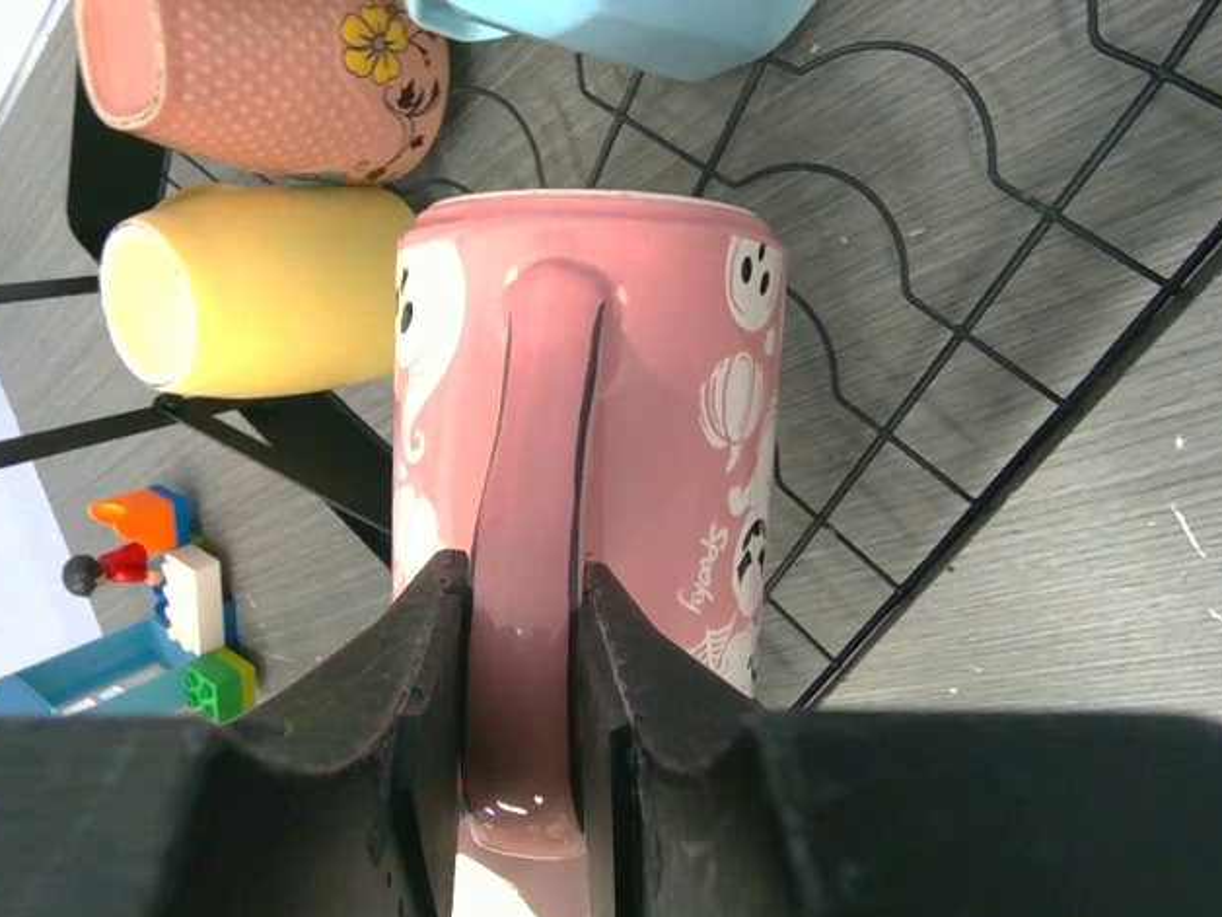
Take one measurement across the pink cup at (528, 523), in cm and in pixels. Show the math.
True span ≈ 7.3 cm
Opposite edges: (393, 521), (763, 528)
Apparent span = sqrt((763 - 393)^2 + (528 - 521)^2) = 370 px
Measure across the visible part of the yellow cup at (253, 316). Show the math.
True span ≈ 7.3 cm
Opposite edges: (251, 398), (257, 188)
Apparent span = sqrt((257 - 251)^2 + (398 - 188)^2) = 210 px
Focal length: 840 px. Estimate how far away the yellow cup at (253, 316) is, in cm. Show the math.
Depth = focal length * true span / apparent span = 840 * 7.3 / 210 = 29.2 cm
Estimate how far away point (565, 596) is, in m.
0.127
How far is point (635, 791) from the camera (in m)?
0.071
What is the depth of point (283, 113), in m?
0.270
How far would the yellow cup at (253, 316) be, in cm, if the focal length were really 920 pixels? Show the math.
Depth = focal length * true span / apparent span = 920 * 7.3 / 210 = 32.0 cm
